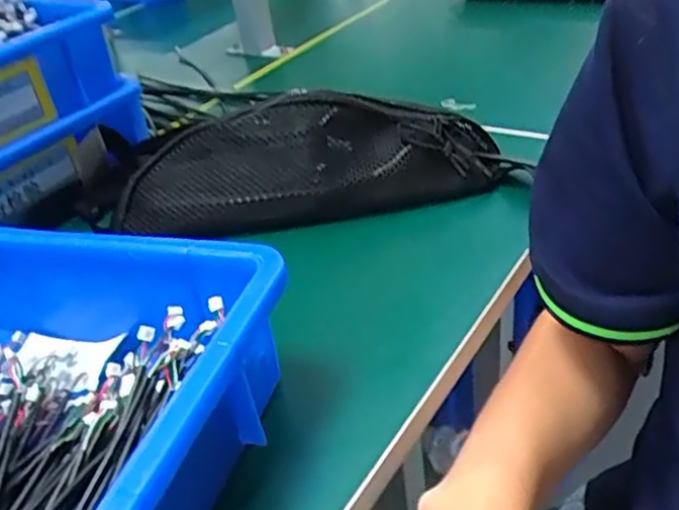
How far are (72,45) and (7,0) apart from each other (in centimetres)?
13.5

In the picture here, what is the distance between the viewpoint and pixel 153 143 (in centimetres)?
56.1

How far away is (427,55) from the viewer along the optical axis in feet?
3.261

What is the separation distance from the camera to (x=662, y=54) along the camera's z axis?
0.248m

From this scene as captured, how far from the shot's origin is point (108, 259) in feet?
1.177

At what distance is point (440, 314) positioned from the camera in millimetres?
388

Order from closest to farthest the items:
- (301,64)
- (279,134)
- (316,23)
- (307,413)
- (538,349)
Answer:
1. (307,413)
2. (538,349)
3. (279,134)
4. (301,64)
5. (316,23)

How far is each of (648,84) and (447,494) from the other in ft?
0.623

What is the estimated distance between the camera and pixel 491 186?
18.84 inches

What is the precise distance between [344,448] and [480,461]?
0.065 metres

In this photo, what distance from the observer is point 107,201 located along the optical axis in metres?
0.545

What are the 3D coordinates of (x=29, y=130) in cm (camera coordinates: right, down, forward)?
(-23.9, -9.6, 51.0)

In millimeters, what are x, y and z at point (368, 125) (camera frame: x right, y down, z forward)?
(21, -93, 478)

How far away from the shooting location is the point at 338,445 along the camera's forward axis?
1.064 feet

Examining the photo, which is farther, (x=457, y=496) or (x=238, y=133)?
(x=238, y=133)

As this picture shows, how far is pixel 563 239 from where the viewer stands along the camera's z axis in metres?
0.322

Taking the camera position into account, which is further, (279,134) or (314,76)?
(314,76)

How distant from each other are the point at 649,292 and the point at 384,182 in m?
0.213

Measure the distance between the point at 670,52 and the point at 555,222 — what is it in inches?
4.00

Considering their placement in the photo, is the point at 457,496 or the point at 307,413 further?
the point at 307,413

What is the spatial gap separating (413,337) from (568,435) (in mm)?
96

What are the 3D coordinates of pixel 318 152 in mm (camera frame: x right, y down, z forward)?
(-15, -73, 468)

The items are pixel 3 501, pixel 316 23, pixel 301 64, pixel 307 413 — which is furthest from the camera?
pixel 316 23
